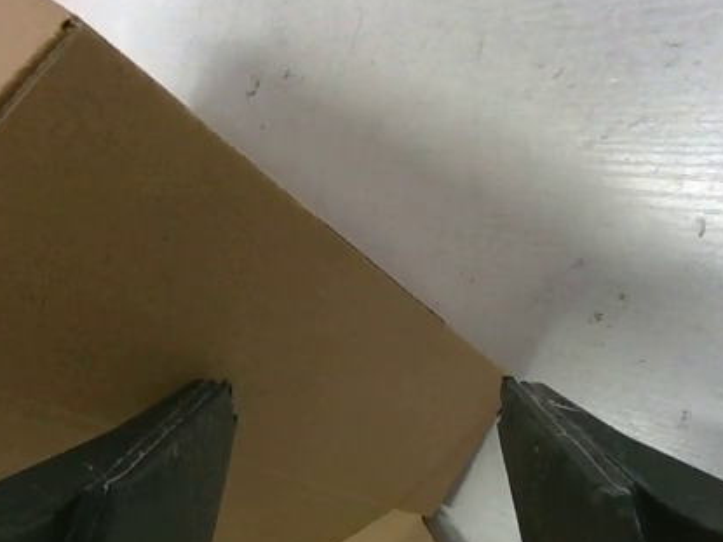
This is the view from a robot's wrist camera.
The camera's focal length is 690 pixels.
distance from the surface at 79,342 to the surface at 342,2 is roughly 23.0 centimeters
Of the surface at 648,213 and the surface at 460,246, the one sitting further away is the surface at 460,246.
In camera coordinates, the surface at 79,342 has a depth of 12.0 centimeters.
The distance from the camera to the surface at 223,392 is 14.2 centimeters.
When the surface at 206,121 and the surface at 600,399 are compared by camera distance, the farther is the surface at 206,121.
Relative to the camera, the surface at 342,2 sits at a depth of 30.4 centimeters.
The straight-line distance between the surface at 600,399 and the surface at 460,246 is 7.3 centimeters.
